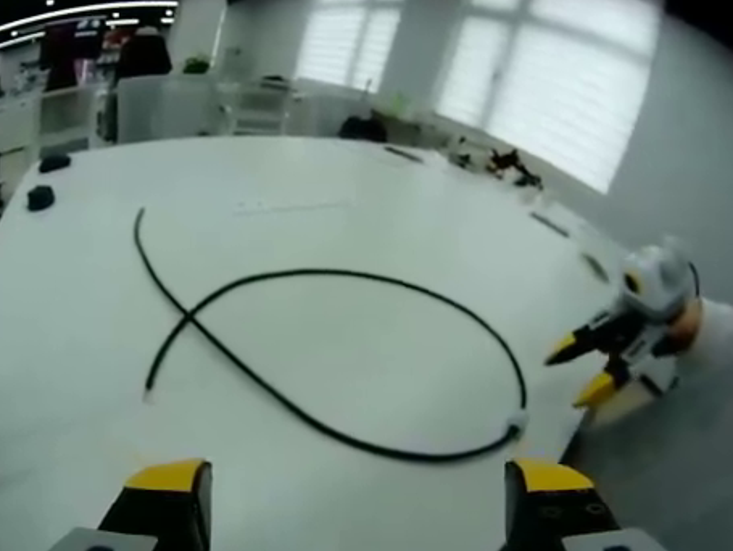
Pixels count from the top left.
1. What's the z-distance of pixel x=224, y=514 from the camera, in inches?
6.7 in from the camera.
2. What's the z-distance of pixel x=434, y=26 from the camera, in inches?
94.4 in from the camera.
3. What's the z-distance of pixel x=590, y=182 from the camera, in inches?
77.6 in from the camera.
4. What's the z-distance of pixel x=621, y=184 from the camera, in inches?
71.1 in from the camera.
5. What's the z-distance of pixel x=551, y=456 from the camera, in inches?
11.1 in from the camera.
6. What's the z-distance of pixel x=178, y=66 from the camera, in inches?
145.6 in from the camera.
